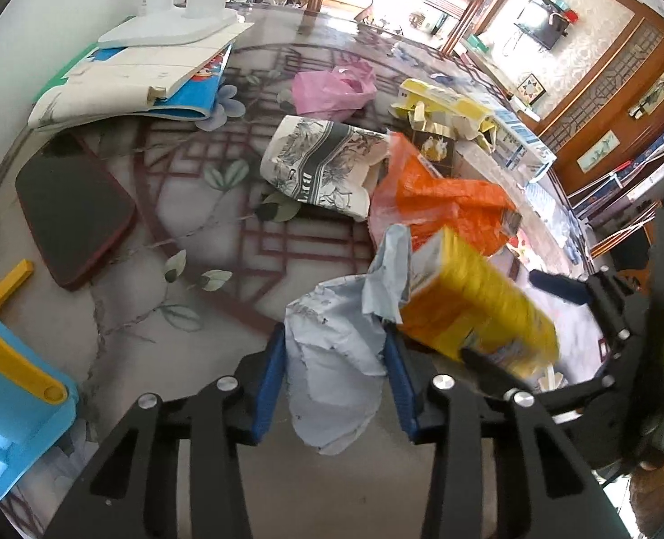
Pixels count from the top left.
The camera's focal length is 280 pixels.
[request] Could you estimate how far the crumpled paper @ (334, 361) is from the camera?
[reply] 10.1 cm
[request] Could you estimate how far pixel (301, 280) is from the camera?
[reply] 17.7 cm
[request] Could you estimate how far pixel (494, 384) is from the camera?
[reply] 12.7 cm
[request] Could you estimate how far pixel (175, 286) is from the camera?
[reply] 15.1 cm
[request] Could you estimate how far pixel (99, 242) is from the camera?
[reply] 13.5 cm
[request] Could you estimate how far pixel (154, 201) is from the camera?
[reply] 16.5 cm
